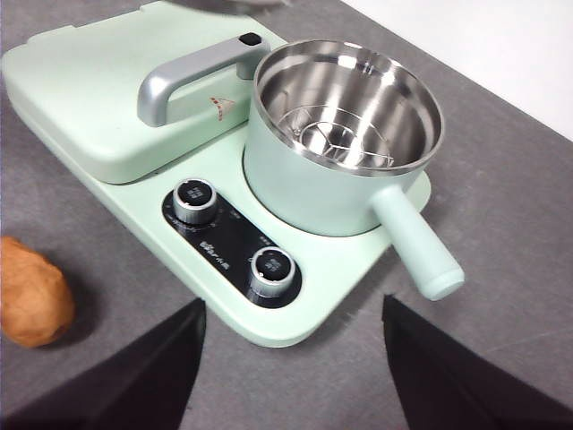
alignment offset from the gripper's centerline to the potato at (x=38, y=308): 17.3 cm left and 8.7 cm down
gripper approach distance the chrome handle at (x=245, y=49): 28.2 cm
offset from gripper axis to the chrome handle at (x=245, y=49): 4.3 cm left and 7.8 cm up
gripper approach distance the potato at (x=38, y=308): 12.9 cm
